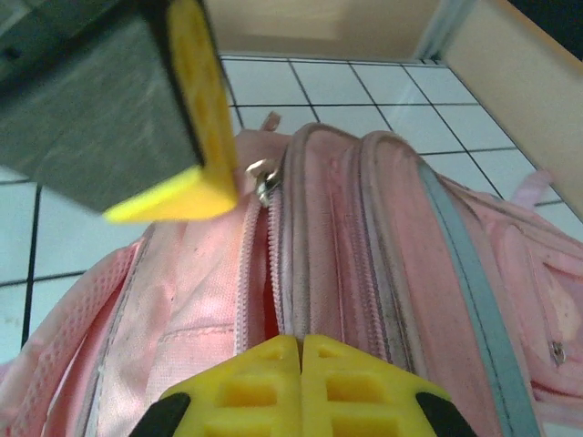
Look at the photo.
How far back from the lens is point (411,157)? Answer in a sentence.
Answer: In this image, the depth of point (411,157) is roughly 18.3 cm.
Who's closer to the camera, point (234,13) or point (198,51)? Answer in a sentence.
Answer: Checking point (234,13) against point (198,51), the one with less depth is point (198,51).
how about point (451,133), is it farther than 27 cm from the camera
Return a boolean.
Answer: True
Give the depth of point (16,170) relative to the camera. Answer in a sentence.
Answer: Measured from the camera, point (16,170) is 8.5 cm away.
